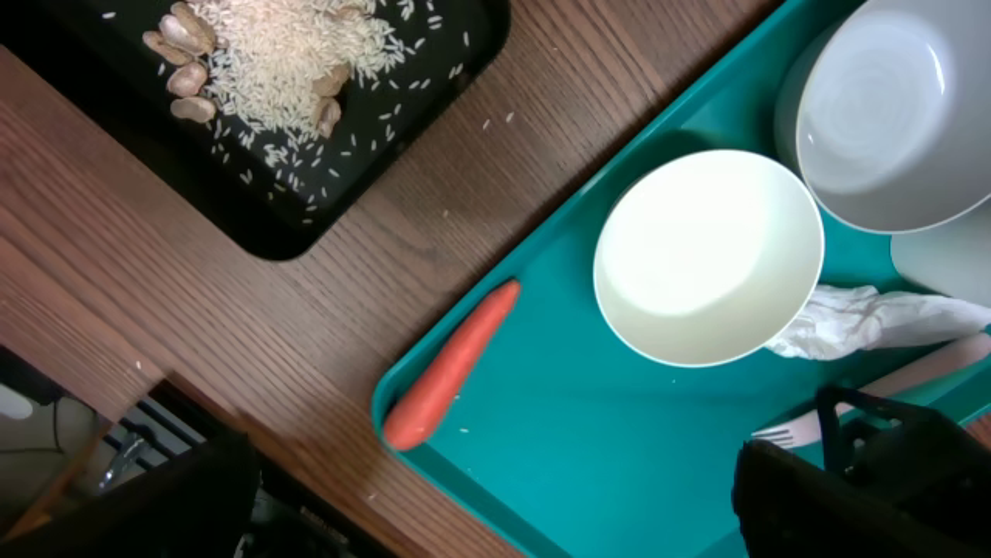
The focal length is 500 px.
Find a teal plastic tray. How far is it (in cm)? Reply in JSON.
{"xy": [590, 462], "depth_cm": 36.6}
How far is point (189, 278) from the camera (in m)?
0.317
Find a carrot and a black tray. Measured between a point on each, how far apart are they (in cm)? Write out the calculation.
Carrot: pixel (418, 413), depth ≈ 31.6 cm
Black tray: pixel (84, 48), depth ≈ 26.5 cm
Difference across the image ≈ 26.8 cm
Depth difference = 31.6 - 26.5 = 5.1 cm
Straight-line distance = sqrt(difference across the image^2 + depth difference^2) = sqrt(26.8^2 + 5.1^2) = 27.3 cm
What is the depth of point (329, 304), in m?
0.324
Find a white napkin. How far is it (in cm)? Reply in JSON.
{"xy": [852, 320], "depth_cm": 30.7}
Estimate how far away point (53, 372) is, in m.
0.340
